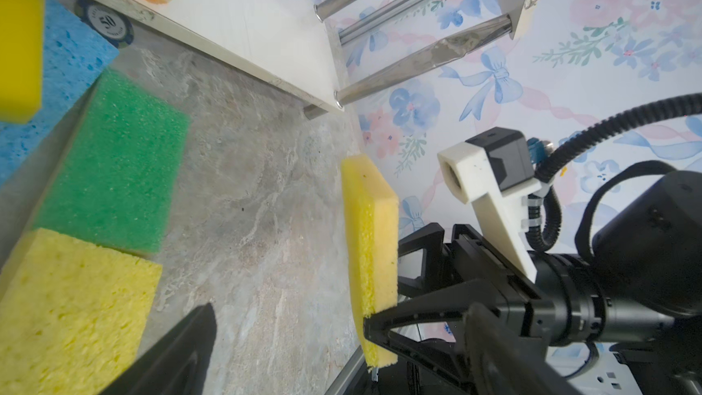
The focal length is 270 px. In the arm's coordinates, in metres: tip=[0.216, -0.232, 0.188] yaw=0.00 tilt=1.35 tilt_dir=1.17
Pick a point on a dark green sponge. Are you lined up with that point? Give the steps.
Dark green sponge: pixel (108, 197)
Going straight down, the gripper lands at: (97, 350)
Offset right in the image ≈ -0.032 m, ignoring height (the point only appears right of the landing spot because of the viewpoint)
Offset up in the image ≈ 0.078 m
Image right, in the arm's axes = (cos(yaw), sin(yaw)) = (cos(0.00), sin(0.00)) = (1.000, 0.000)
Image up, in the arm's axes = (-sin(yaw), cos(yaw)) = (0.000, 1.000)
Move = offset right × image right + offset up × image up = -0.032 × (1.000, 0.000) + 0.078 × (0.000, 1.000) = (-0.032, 0.078) m
New position = tip + move = (0.216, -0.232) + (-0.032, 0.078) = (0.184, -0.154) m
Length of the move = √((-0.032)² + 0.078²) = 0.084 m
Lined up (within 0.02 m)? 0.084 ≥ 0.02, so no
